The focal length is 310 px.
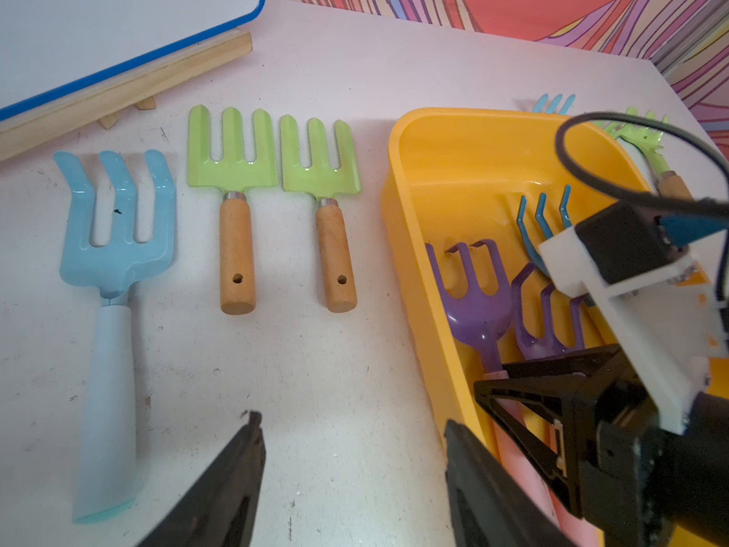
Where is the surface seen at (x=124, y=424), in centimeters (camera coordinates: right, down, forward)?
(-12.9, 7.6, 15.9)

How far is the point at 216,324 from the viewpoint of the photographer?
8.05 inches

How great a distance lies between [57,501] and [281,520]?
0.382 ft

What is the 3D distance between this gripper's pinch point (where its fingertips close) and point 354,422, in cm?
11.9

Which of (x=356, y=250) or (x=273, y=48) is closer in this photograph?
(x=356, y=250)

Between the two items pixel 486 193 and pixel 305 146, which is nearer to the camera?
pixel 305 146

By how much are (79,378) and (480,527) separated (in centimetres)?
21.9

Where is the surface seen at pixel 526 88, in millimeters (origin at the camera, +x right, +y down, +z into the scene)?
(223, -240, 432)

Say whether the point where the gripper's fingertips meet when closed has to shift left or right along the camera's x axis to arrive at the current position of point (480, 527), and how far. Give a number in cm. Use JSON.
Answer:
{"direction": "right", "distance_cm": 3.2}

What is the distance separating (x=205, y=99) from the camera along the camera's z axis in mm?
271

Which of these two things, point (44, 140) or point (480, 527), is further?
point (44, 140)

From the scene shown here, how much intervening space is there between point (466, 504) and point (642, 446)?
3.94 inches

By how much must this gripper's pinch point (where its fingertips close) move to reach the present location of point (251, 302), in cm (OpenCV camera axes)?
(-6.9, -3.2, 9.8)

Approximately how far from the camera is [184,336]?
0.196 metres

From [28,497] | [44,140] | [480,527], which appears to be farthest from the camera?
[44,140]

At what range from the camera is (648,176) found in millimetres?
429

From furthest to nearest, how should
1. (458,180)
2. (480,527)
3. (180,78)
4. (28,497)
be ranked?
(458,180), (180,78), (28,497), (480,527)

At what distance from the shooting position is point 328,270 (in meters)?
0.218

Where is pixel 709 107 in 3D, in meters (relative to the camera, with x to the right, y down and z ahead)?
(0.624, -0.282, 0.579)

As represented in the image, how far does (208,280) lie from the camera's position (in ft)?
0.701

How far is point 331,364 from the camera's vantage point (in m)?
0.216

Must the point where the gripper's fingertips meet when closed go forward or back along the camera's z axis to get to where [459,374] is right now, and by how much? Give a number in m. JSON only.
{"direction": "forward", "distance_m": 0.071}

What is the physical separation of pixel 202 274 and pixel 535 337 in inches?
10.77

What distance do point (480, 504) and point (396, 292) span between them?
182 millimetres

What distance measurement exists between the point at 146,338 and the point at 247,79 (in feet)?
0.800

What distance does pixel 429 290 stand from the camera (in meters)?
0.182

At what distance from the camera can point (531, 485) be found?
0.198 meters
